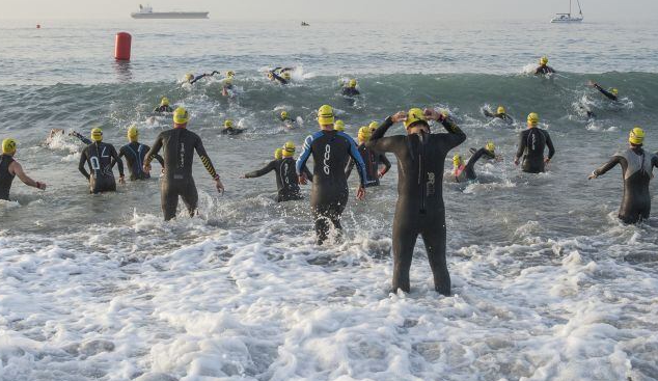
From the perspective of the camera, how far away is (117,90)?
26.6 metres

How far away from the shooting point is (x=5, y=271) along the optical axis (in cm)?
789

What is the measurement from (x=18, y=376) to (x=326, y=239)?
4809mm

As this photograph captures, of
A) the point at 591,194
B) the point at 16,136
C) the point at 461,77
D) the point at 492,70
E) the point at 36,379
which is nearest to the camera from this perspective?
the point at 36,379

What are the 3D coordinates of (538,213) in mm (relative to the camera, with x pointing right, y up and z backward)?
(3722, -406, -11187)

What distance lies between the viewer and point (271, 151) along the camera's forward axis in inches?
719

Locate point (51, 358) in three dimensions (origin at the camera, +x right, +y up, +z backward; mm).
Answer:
(-2374, -1437, -5449)

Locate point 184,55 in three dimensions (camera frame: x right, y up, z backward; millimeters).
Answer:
(-10771, 10042, -46837)

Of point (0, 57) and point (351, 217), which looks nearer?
point (351, 217)

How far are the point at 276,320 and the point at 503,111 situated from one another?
54.2 feet

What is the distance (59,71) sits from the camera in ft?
120

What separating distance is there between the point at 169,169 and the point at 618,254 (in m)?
6.82

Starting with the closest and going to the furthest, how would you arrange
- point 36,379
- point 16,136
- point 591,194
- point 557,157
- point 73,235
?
point 36,379, point 73,235, point 591,194, point 557,157, point 16,136

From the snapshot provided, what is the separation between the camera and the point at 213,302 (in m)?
6.90

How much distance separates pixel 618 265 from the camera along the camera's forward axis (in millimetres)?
8159

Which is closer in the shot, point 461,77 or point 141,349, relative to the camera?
point 141,349

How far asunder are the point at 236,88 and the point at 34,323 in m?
20.7

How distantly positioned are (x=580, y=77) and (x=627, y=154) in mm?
19212

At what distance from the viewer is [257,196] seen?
1256 centimetres

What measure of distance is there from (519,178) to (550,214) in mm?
3155

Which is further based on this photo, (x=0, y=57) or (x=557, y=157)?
(x=0, y=57)

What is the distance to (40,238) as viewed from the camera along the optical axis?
379 inches

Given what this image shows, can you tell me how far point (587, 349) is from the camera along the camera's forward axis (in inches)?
220
